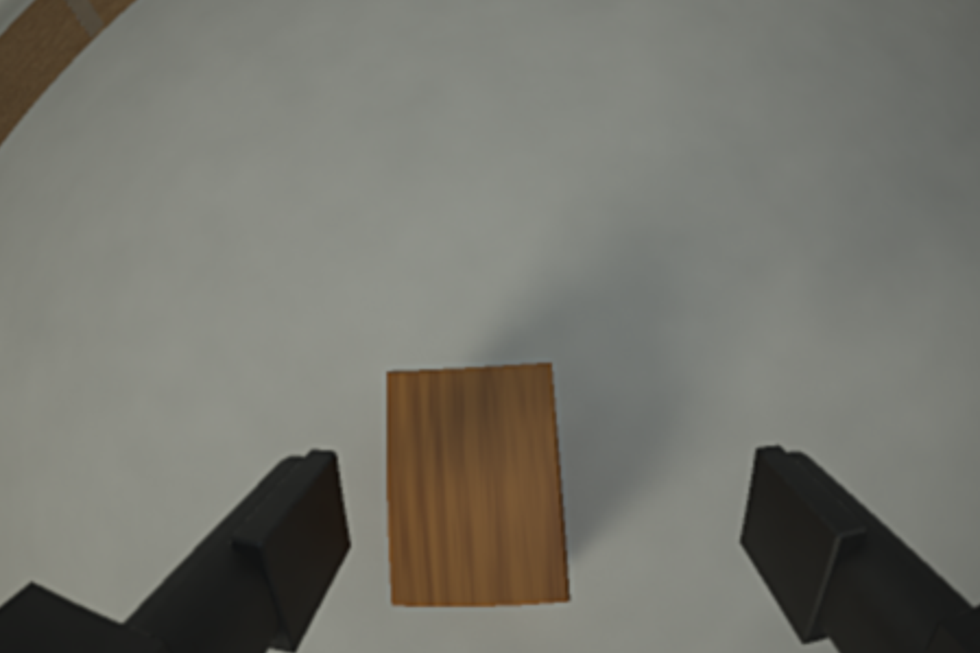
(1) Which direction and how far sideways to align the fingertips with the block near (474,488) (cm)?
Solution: 1.6 cm left
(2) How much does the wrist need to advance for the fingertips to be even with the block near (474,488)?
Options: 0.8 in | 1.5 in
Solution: 0.8 in
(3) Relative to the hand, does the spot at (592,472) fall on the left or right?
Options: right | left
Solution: right
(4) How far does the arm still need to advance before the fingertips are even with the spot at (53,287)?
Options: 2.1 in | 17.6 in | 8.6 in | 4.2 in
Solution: 4.2 in
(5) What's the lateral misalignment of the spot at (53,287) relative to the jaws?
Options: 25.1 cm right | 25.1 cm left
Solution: 25.1 cm left
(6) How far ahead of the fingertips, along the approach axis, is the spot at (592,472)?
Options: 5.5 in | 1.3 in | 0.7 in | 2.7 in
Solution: 2.7 in
